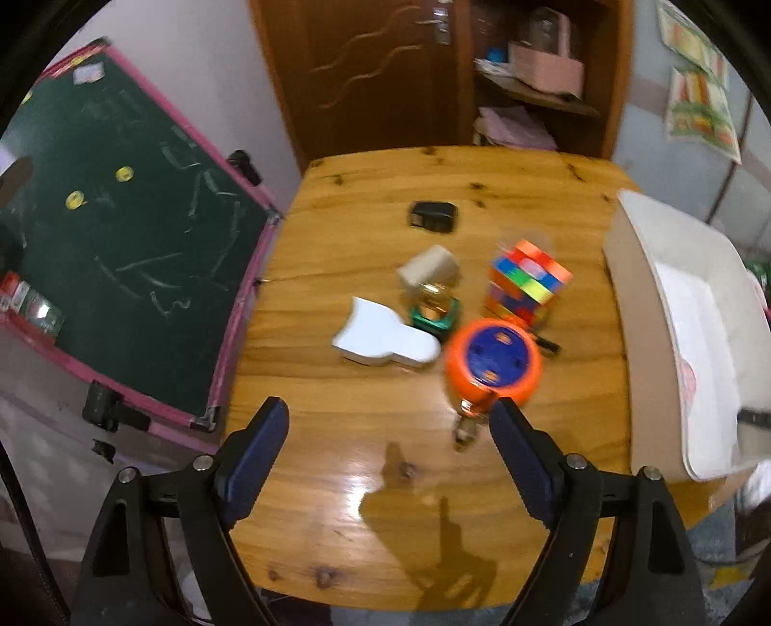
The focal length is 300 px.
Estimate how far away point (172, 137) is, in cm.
37.8
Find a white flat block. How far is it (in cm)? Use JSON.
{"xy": [383, 335], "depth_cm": 25.8}
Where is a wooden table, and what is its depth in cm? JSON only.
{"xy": [336, 384], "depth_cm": 26.3}
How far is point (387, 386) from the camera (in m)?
0.26
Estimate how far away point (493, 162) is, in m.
0.45
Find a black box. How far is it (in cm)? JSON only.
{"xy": [432, 216], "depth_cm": 34.1}
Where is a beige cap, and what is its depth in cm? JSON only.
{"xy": [430, 268], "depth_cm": 27.0}
